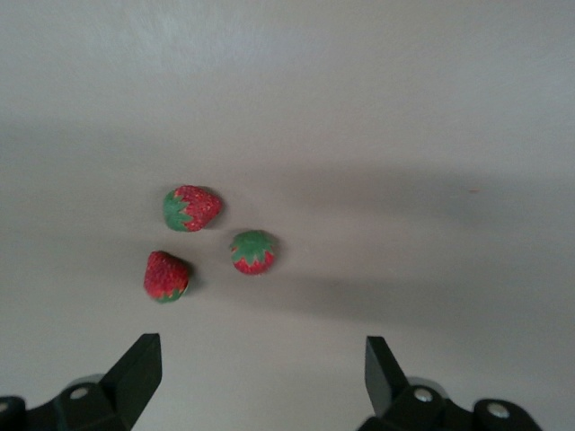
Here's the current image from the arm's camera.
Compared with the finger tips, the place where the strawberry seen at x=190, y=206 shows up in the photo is higher.
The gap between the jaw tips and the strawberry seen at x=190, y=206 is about 11 centimetres.
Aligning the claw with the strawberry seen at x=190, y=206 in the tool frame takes 5 centimetres to the left and 6 centimetres up.
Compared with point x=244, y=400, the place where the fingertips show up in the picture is higher.
